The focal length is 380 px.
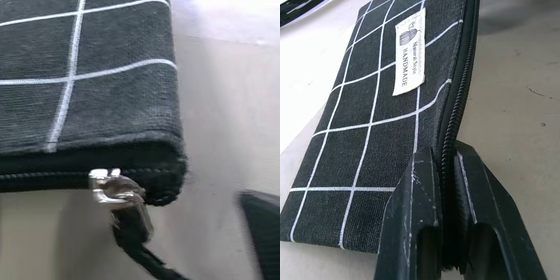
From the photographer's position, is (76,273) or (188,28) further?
(188,28)

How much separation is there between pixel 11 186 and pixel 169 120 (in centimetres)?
4.6

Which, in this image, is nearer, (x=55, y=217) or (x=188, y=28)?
(x=55, y=217)

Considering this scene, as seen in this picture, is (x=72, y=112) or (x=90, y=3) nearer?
(x=72, y=112)

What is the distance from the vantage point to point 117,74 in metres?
0.114

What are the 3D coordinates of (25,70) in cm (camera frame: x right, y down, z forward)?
(-3.8, -2.4, 12.4)

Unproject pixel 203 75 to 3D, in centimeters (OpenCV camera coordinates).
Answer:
(2.4, -2.5, 15.7)

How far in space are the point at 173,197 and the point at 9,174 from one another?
4.4cm

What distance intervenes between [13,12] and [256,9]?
0.337 ft

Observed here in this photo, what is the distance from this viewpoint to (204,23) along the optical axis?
0.173 m

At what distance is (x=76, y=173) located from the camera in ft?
0.317

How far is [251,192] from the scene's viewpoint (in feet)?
0.330

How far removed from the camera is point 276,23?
16.6 centimetres

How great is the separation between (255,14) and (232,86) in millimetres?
39

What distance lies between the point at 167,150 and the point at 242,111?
6.2cm

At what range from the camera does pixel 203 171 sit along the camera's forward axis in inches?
5.21

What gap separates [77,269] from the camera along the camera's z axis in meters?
0.113

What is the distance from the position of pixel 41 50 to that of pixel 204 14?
0.262ft

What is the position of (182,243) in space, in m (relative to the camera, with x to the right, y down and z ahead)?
(0.013, 0.032, 0.116)

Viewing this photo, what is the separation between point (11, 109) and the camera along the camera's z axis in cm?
11.0

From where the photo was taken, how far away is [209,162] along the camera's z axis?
5.28 inches
